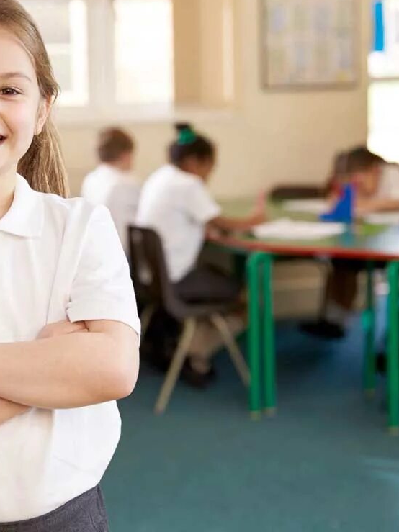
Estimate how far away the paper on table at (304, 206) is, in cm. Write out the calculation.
Opposite edges: (281, 204), (332, 204)
Real size ≈ 24.3 cm
Size in the image = 332 - 281 = 51 px
Focal length ≈ 1110 px
Distance = focal length × real size / size in the image = 1110 × 24.3 / 51 = 528.9 cm
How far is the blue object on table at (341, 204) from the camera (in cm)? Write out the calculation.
Opposite edges: (347, 182), (347, 224)
Real size ≈ 17.7 cm
Size in the image = 224 - 182 = 42 px
Distance = focal length × real size / size in the image = 1110 × 17.7 / 42 = 467.8 cm
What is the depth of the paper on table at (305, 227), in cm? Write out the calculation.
Opposite edges: (253, 227), (345, 231)
Real size ≈ 36.7 cm
Size in the image = √((345 - 253)² + (231 - 227)²) = 92 px
Distance = focal length × real size / size in the image = 1110 × 36.7 / 92 = 442.8 cm
